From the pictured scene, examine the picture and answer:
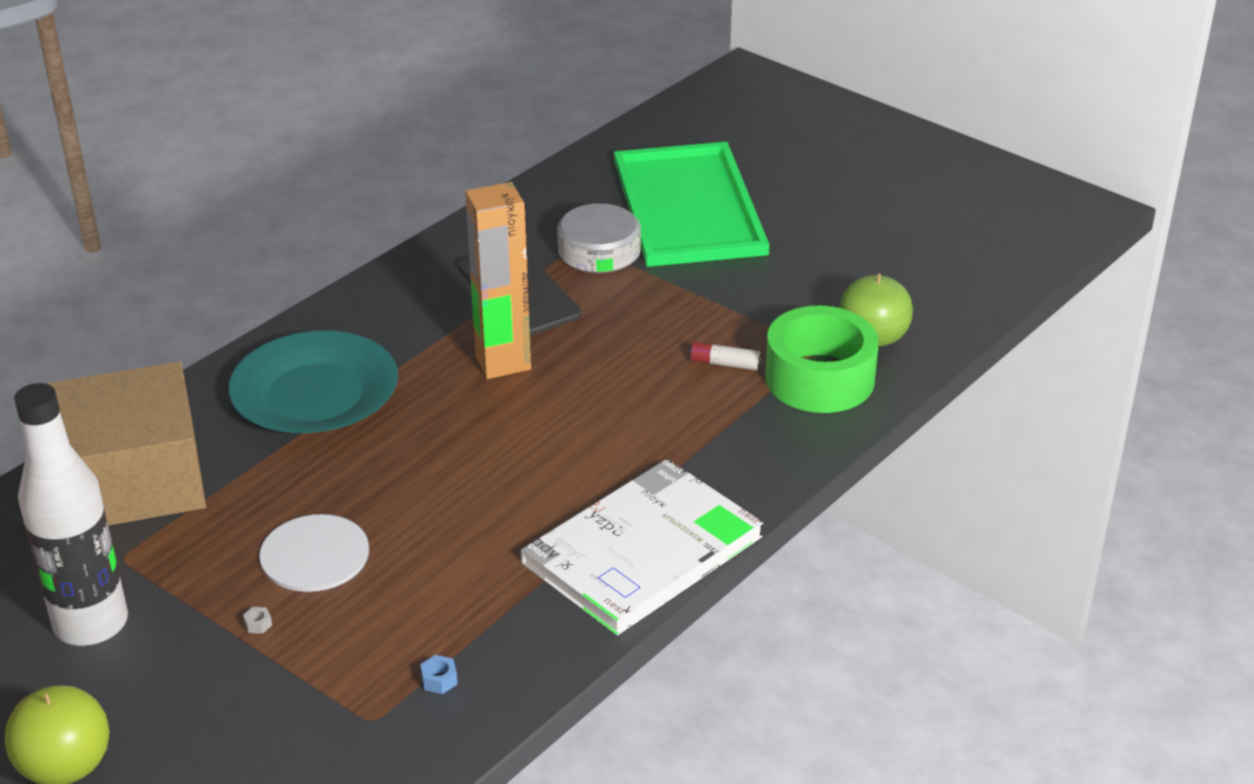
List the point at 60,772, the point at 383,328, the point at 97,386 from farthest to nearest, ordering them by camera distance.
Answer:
the point at 383,328 → the point at 97,386 → the point at 60,772

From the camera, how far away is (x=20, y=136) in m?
3.440

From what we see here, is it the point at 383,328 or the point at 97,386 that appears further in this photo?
the point at 383,328

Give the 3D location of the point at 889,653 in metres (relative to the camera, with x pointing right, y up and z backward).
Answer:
(0.335, -0.333, -2.411)

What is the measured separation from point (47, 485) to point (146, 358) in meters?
1.524

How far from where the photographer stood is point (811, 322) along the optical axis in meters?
1.793

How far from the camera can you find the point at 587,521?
1603 mm

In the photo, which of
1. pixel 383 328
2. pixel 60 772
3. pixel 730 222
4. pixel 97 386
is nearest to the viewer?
pixel 60 772

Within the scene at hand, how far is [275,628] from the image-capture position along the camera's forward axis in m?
1.527

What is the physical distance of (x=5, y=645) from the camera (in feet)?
4.966

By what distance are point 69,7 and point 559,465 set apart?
8.403 ft

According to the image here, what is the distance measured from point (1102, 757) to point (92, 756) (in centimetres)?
132.7

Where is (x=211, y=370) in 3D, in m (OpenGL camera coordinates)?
(-0.396, 0.020, -1.800)

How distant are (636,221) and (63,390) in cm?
60.5

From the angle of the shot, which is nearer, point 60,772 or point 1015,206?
point 60,772

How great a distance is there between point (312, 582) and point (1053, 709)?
112.8 cm

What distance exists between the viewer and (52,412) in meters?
1.395

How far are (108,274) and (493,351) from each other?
151.2 centimetres

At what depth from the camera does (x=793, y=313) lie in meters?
1.789

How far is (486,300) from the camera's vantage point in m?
1.732

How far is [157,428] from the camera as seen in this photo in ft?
5.266

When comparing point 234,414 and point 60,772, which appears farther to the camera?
point 234,414

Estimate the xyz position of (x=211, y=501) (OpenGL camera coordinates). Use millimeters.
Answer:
(-363, -95, -1650)
